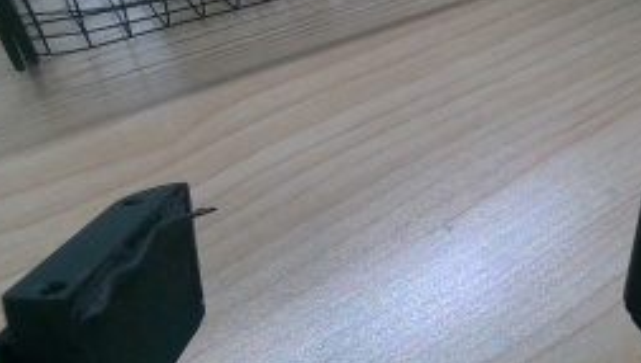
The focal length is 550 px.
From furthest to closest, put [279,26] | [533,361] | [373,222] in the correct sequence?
[279,26], [373,222], [533,361]

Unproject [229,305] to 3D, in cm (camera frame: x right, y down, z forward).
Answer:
(-2.3, 3.2, 14.2)

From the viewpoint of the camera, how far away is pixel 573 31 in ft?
0.715

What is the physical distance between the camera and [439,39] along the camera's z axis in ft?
0.700

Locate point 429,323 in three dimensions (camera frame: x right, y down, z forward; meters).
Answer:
(0.028, 0.037, 0.138)

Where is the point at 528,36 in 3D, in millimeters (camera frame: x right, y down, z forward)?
(83, -58, 216)

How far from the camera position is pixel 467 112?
18.8cm

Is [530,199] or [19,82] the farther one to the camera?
[19,82]

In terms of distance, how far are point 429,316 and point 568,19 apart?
153mm

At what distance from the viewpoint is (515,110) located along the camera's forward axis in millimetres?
188

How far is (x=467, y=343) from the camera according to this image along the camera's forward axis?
13.4 centimetres

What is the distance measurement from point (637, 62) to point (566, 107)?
0.149ft

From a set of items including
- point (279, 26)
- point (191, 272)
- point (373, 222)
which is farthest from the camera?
point (279, 26)

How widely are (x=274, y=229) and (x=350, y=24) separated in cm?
10.0

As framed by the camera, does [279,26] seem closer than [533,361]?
No

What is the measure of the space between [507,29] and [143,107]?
141mm

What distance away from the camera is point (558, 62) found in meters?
0.205

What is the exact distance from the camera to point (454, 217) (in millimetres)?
159

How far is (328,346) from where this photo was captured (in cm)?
13.4

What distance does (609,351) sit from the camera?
131 mm

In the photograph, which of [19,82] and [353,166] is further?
[19,82]

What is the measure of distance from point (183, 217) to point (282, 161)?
78 millimetres

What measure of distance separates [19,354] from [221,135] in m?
0.115
